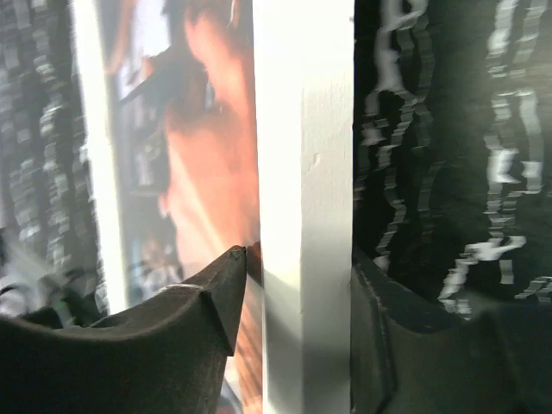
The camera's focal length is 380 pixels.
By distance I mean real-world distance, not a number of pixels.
Quick check: how far is pixel (318, 172) from pixel (147, 371)? Roughly is fine.
Answer: I'd say 7 cm.
Which is farther away in this picture, pixel (147, 371) or pixel (171, 124)?
Answer: That would be pixel (171, 124).
What's the z-distance of pixel (407, 194) from the camera? Roughly is fine.
Answer: Maybe 19 cm.
Estimate the distance from the camera to pixel (435, 267). Roughly is fine.
Answer: 18 cm.
